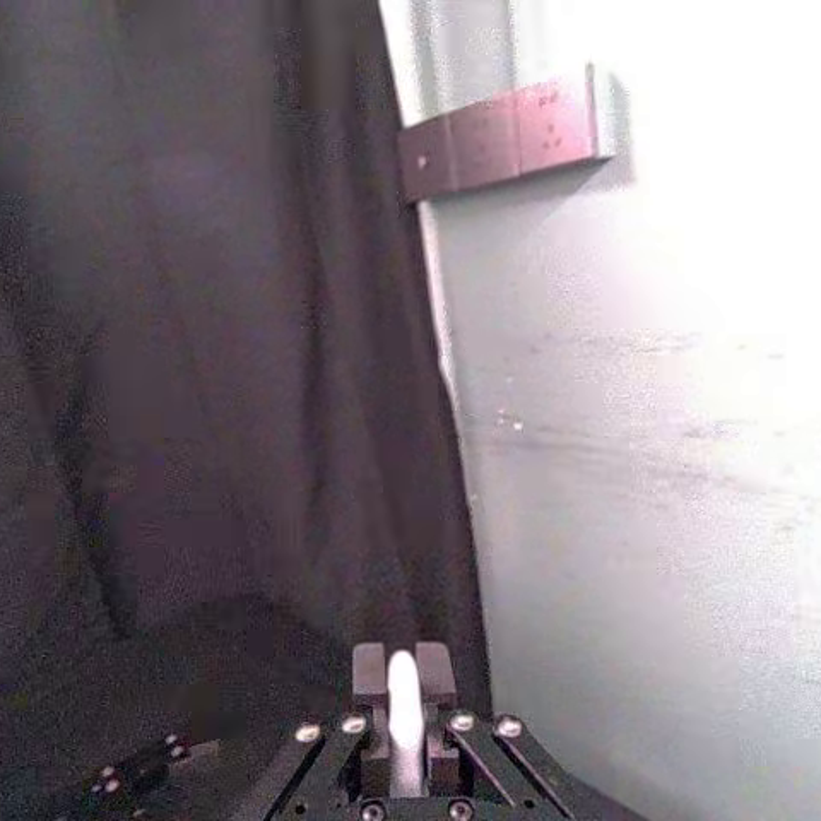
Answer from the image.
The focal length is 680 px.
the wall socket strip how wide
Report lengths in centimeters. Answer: 8.8 centimeters or so.
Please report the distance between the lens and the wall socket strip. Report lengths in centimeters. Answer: Approximately 67.4 centimeters.
